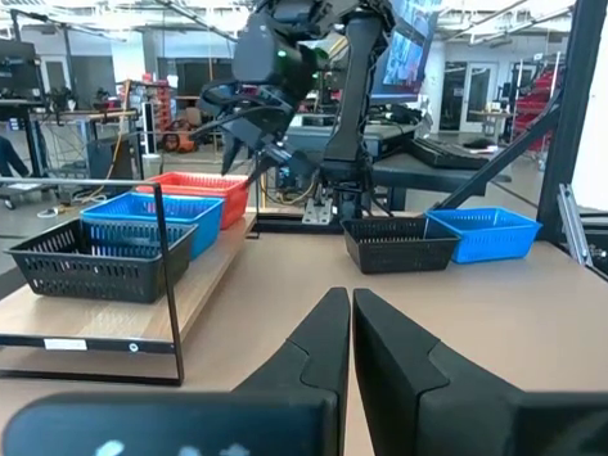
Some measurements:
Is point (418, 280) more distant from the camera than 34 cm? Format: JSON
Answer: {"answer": true}
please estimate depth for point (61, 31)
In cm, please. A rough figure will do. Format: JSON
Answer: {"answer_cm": 369}
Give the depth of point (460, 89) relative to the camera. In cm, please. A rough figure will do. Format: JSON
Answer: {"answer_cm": 332}
